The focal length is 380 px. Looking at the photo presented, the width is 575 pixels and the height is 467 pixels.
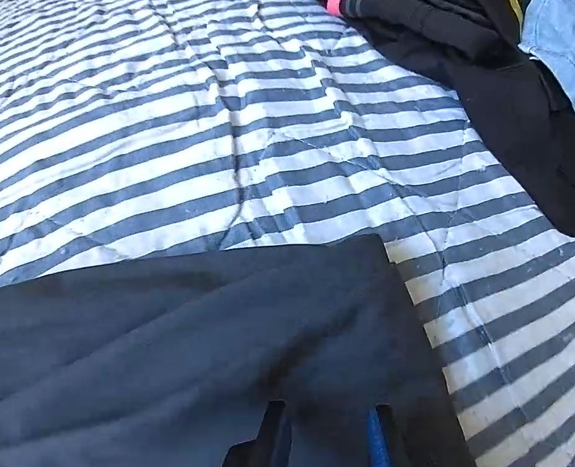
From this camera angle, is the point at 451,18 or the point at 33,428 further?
the point at 451,18

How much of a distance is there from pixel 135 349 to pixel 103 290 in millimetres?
30

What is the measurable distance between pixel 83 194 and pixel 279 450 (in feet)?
0.54

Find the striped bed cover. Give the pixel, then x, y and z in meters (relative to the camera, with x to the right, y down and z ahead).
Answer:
[142,127], at (-0.085, -0.065, 0.208)

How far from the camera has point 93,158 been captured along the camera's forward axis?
195mm

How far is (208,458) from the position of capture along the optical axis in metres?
0.11

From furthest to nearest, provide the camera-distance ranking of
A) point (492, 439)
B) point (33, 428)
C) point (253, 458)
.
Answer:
point (492, 439) → point (33, 428) → point (253, 458)

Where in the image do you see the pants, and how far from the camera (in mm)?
(129, 361), 123 mm

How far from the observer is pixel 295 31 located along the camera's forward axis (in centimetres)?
27.4

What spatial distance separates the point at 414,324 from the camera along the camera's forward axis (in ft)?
0.46

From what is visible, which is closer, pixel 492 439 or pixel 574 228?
pixel 492 439

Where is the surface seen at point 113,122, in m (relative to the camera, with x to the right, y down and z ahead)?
(-0.105, -0.071, 0.210)

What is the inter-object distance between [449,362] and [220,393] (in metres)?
0.10

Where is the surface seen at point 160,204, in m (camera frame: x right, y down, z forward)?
(-0.062, -0.016, 0.181)

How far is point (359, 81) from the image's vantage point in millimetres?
244

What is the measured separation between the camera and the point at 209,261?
0.497ft

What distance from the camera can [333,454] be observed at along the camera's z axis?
0.360ft

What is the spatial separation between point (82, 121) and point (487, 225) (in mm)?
248

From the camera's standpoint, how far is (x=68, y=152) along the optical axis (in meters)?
0.20
